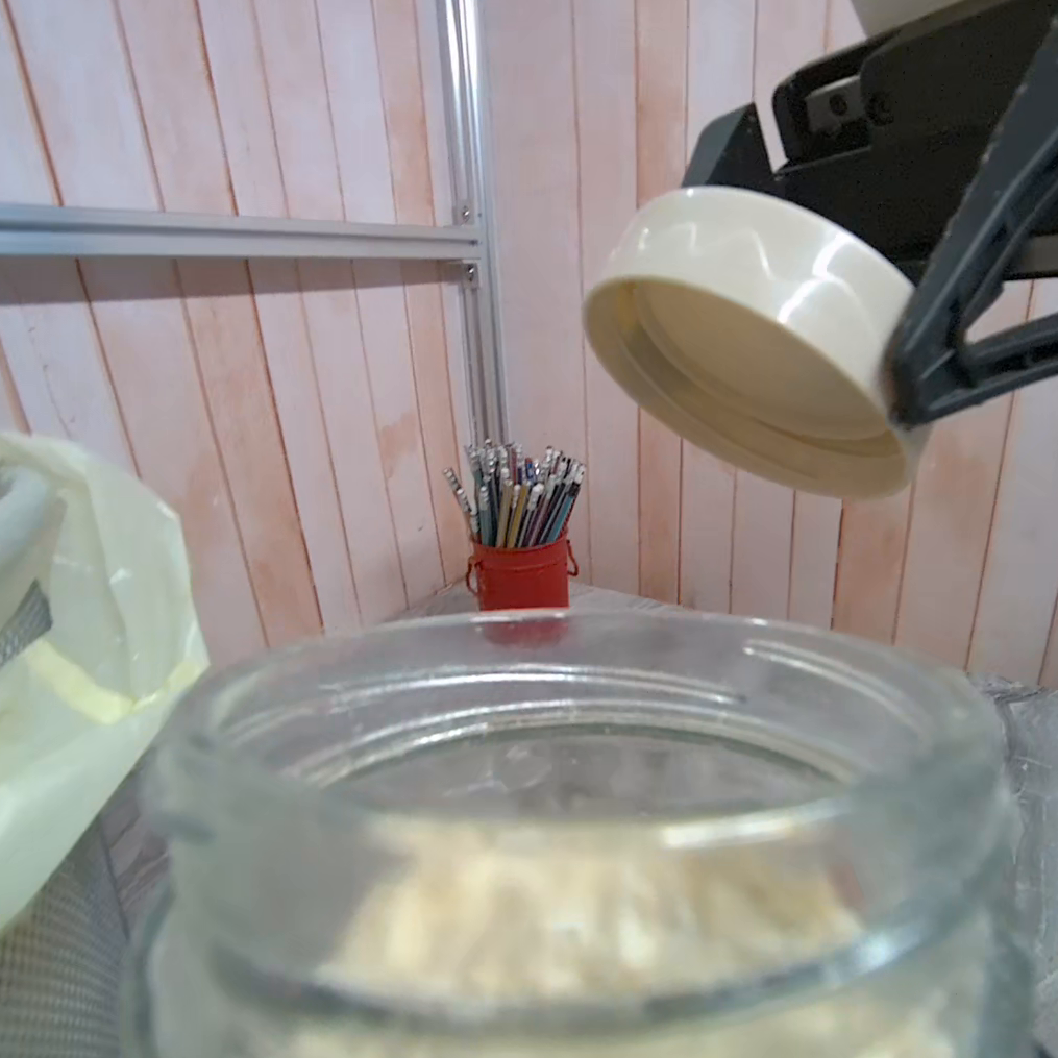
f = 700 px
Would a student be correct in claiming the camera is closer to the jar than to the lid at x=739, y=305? yes
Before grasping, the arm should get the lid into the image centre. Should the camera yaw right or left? right
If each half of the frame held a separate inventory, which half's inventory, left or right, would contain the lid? right
